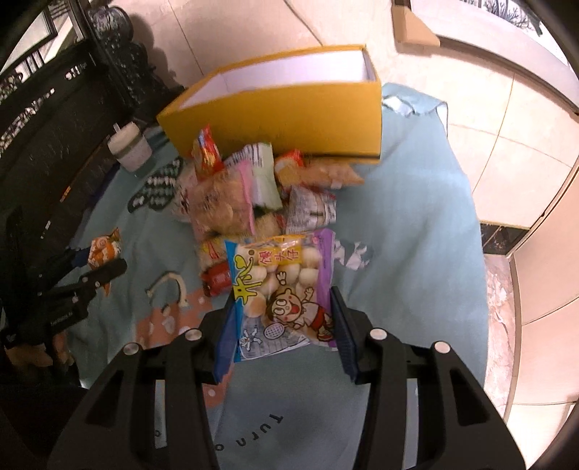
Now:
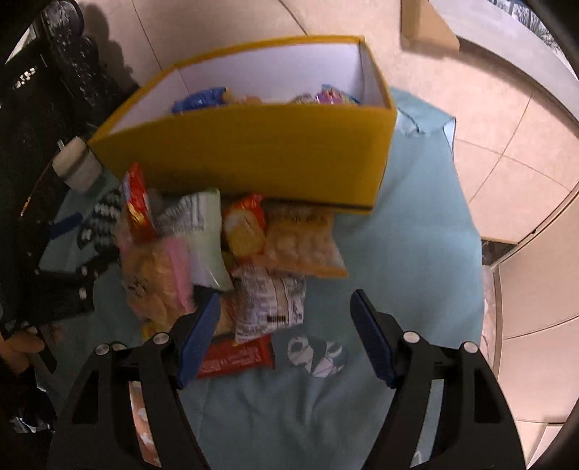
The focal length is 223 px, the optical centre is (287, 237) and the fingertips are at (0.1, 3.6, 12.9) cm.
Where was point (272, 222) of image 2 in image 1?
[309, 165]
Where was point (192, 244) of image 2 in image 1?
[253, 173]
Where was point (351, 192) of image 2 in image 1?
[362, 142]
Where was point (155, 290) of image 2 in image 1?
[226, 197]
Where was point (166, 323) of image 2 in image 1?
[231, 224]
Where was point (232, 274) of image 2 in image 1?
[281, 195]
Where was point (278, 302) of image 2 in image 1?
[317, 203]
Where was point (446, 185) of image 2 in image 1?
[437, 146]
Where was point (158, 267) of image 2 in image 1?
[231, 181]
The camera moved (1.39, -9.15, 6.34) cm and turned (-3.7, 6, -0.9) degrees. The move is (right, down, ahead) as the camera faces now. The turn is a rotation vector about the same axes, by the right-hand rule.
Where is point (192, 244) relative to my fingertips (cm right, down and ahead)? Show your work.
Same point in image 1: (253, 173)
Lens distortion: small
With the camera's turn undone = (253, 173) rotated by (3.7, -6, 0.9) degrees = (229, 155)
Disparity in y = 155 − 244 = -89 px
Pixels from centre = 155 − 237 = -82 px
Depth = (focal length × move down − pixels from centre × move ahead) / disparity = (223 × (-9.15) − (-82) × 6.34) / (-89) = (-2040.45 − (-519.88)) / (-89) = -1520.57 / (-89) = 17.1 cm
Right of the camera ≈ -7.8 cm
Down from the camera ≈ 0.6 cm
From the fingertips = (right, down, depth) − fingertips = (-7.8, 0.6, 17.1) − (0.1, 3.6, 12.9) = (-7.9, -3.0, 4.2) cm
If I closed now, would that point be between the fingertips? no
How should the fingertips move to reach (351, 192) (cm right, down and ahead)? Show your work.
Same point in image 1: (362, 142)
Lens distortion: too large to triangulate
Estimated depth ≈ 17.9 cm
Right of the camera ≈ 5.4 cm
Down from the camera ≈ -3.8 cm
From the fingertips = (right, down, depth) − fingertips = (5.4, -3.8, 17.9) − (0.1, 3.6, 12.9) = (5.3, -7.4, 5.0) cm
If I closed now, would that point be between the fingertips? no
